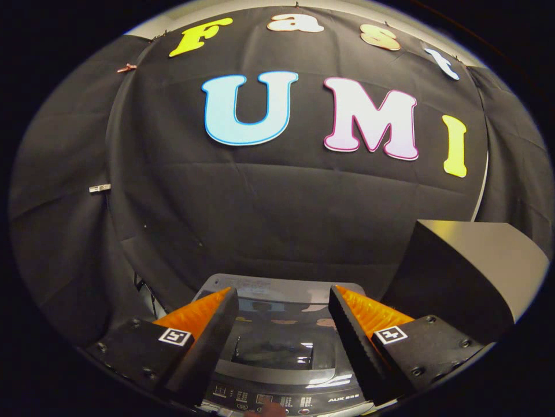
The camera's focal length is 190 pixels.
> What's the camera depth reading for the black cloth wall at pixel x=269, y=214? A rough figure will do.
63 centimetres.
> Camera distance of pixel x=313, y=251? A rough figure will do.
It's roughly 66 centimetres from the lens.
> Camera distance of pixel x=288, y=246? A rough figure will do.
Looks like 67 centimetres.
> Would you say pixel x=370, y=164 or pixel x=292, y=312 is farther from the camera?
It would be pixel x=370, y=164.
